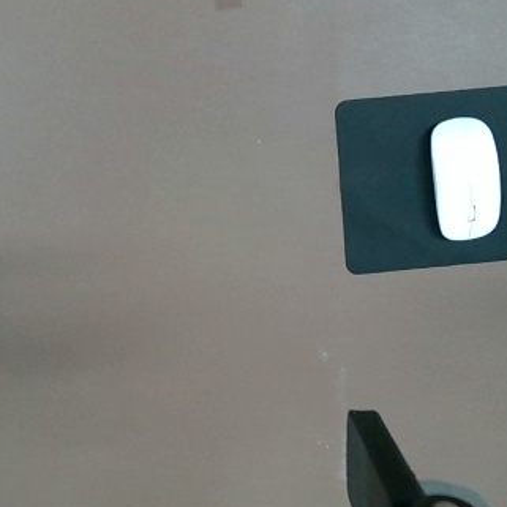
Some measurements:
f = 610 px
Prompt: How wide should I open the fingers to get around the mouse? Answer in mm.
Response: approximately 59 mm

Prompt: Can you estimate how long the mouse is? Answer in mm.
Response: approximately 112 mm

Prompt: Tell me the distance from the camera to the mouse. Answer in mm.
Response: approximately 547 mm

